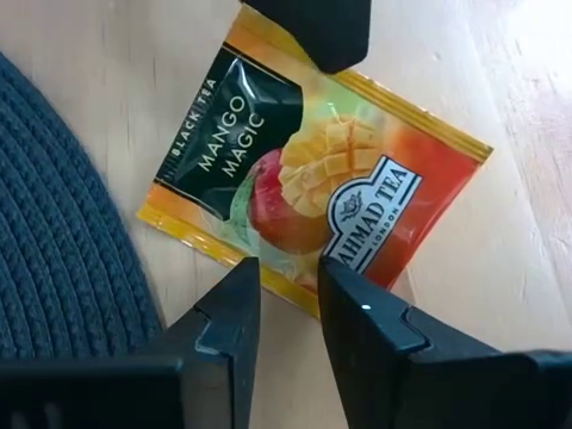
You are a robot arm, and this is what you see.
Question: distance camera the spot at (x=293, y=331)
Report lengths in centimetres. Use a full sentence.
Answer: The photo places the spot at (x=293, y=331) at a depth of 10.6 centimetres.

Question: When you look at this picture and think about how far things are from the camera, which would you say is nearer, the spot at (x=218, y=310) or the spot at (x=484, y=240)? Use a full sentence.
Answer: Between the spot at (x=218, y=310) and the spot at (x=484, y=240), the one that comes first in depth is the spot at (x=218, y=310).

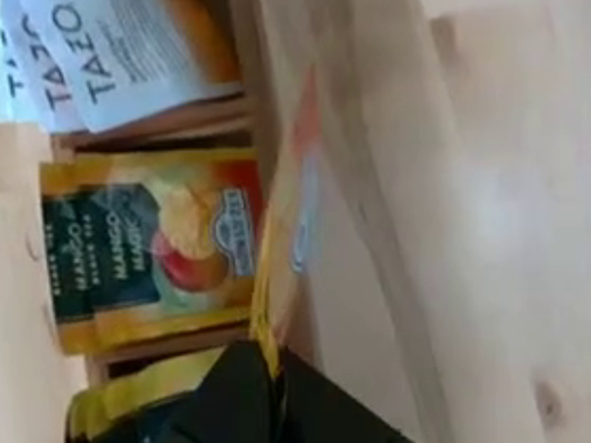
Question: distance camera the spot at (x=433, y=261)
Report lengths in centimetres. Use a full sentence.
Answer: The photo places the spot at (x=433, y=261) at a depth of 27.4 centimetres.

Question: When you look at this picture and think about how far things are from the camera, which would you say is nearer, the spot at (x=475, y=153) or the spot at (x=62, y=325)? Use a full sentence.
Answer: Between the spot at (x=475, y=153) and the spot at (x=62, y=325), the one that comes first in depth is the spot at (x=62, y=325).

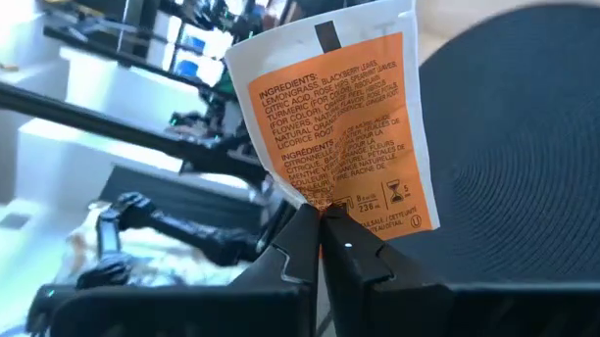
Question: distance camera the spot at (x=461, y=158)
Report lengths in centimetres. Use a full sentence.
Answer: The photo places the spot at (x=461, y=158) at a depth of 35.8 centimetres.

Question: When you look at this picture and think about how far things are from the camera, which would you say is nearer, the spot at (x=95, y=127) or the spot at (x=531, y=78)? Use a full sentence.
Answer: Between the spot at (x=95, y=127) and the spot at (x=531, y=78), the one that comes first in depth is the spot at (x=531, y=78).

